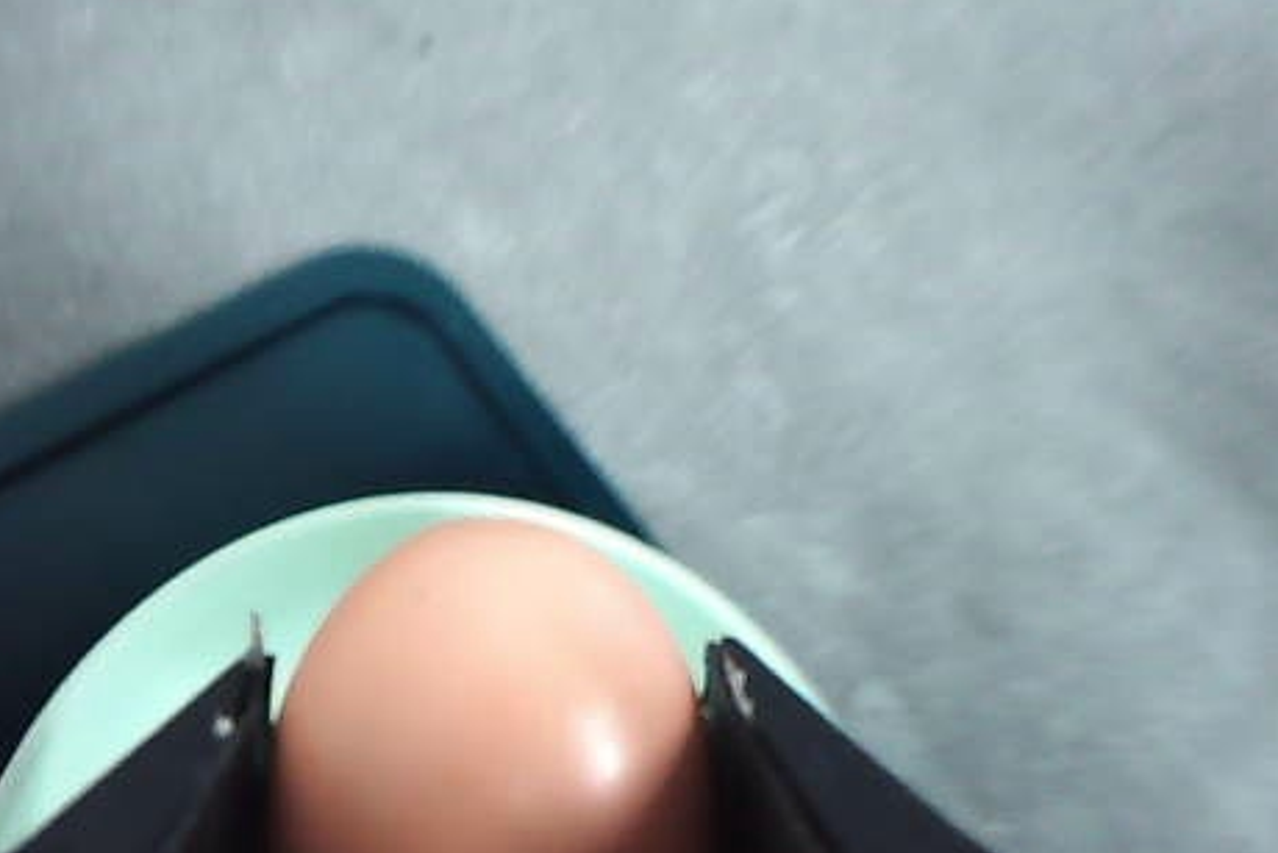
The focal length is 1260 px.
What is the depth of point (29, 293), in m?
0.278
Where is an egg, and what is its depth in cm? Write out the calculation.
Position in the image: (493, 843)
Opposite edges: (273, 786), (709, 786)
Size in the image = 709 − 273 = 436 px
Real size ≈ 3.7 cm
Depth = focal length × real size / size in the image = 1260 × 3.7 / 436 = 10.7 cm
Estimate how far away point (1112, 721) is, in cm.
28.5
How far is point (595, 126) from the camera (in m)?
0.333
